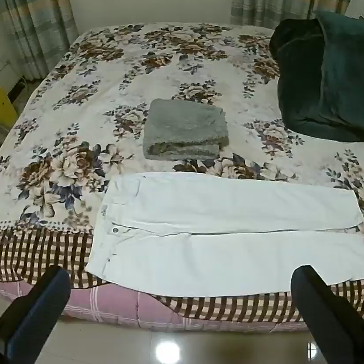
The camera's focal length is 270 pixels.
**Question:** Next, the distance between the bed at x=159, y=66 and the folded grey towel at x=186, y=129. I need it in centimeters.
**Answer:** 60.4 centimeters

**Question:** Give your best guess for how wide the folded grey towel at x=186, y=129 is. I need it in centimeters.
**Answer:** 29.8 centimeters

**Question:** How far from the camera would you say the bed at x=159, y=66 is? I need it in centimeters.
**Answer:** 132.2 centimeters

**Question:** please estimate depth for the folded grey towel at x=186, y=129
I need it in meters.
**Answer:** 0.931 meters

